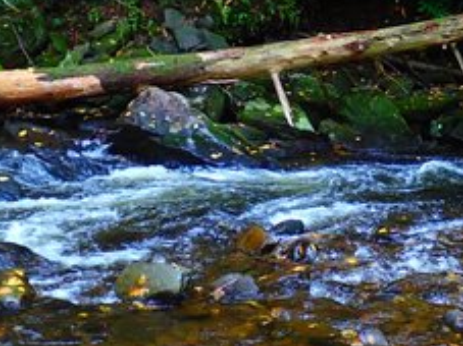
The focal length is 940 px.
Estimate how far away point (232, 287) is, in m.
7.199
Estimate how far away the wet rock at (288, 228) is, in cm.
852.3
